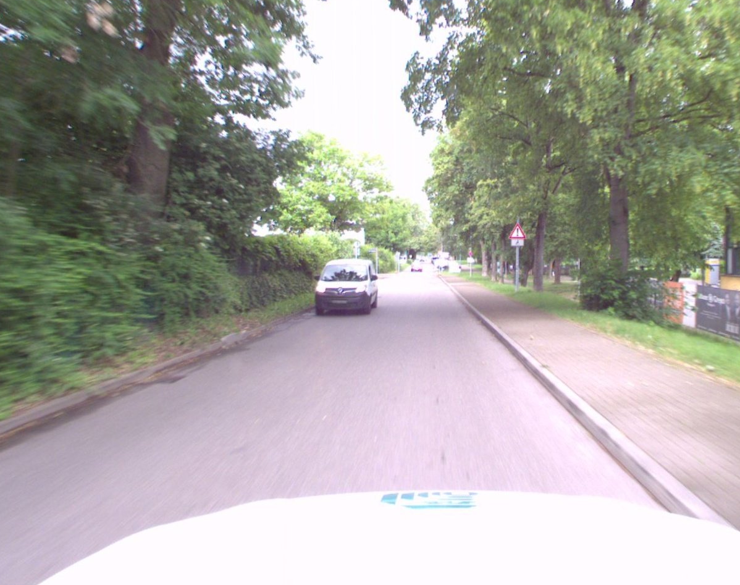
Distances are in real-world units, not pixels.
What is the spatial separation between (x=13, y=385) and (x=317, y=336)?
281 inches

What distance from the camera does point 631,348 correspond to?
9352 millimetres

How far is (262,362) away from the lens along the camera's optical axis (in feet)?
33.1

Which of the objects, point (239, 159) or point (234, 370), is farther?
point (239, 159)

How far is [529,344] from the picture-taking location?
33.7 ft

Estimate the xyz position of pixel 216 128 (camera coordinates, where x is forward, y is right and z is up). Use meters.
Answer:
(13.55, -3.37, 3.64)

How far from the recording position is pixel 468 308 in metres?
20.8

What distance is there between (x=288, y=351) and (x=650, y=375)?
639cm

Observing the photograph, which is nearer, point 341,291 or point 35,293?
point 35,293

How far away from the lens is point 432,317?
57.6 feet

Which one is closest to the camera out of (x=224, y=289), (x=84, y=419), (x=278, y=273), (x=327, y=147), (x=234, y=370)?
(x=84, y=419)

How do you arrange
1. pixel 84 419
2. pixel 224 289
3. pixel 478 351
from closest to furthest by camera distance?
pixel 84 419
pixel 478 351
pixel 224 289

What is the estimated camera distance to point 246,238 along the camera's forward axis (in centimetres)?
1461

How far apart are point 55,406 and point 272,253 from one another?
1318cm

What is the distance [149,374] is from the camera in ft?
29.5

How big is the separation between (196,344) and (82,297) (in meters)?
3.21

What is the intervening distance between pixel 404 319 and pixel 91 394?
10534 millimetres

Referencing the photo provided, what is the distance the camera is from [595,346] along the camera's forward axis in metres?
9.69

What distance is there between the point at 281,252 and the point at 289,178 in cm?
687

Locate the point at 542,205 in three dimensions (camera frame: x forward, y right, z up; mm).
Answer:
(24620, 7346, 3650)

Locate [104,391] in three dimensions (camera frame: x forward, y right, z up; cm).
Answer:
(767, -320, -116)

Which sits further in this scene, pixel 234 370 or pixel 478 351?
pixel 478 351

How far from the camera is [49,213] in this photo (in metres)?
8.16
